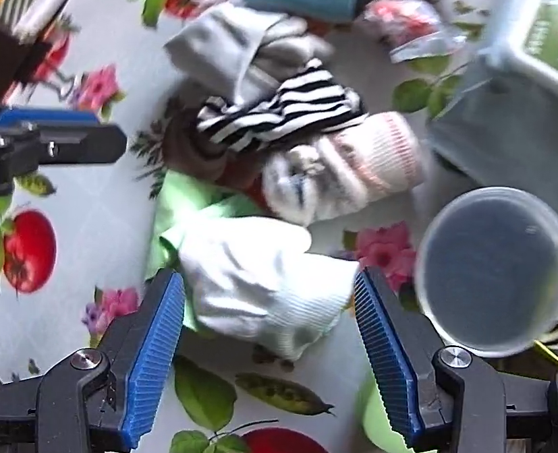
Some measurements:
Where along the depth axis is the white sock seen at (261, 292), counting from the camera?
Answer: 7.6 in
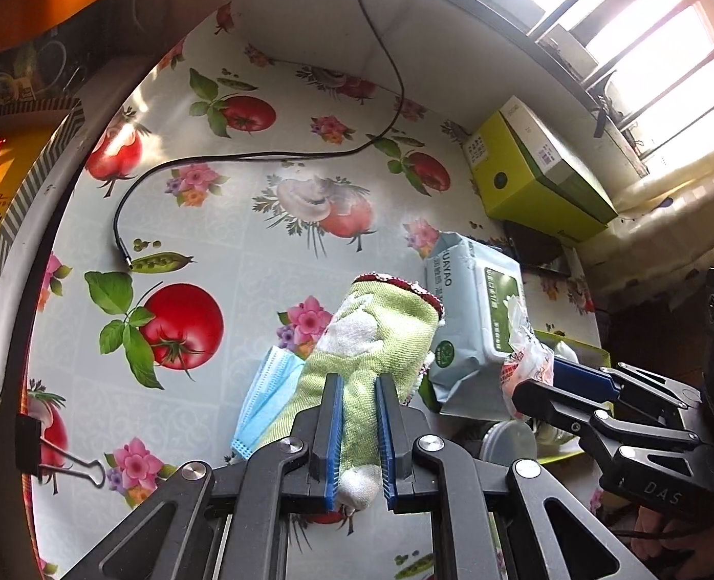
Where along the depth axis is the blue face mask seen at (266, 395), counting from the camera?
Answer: 7.9 in
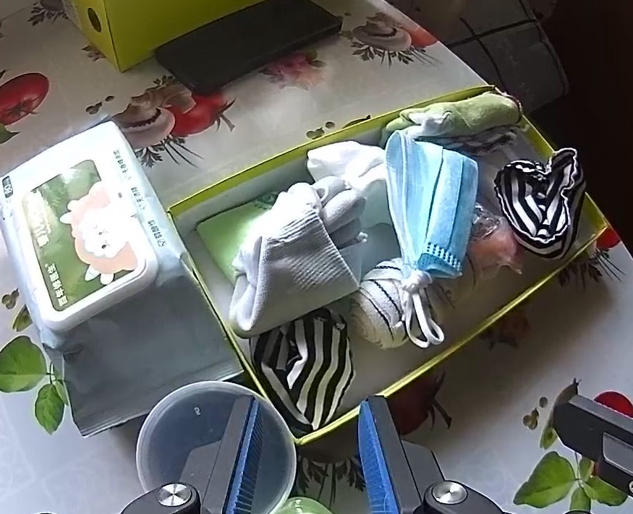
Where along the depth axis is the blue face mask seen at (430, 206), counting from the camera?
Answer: 8.9 in
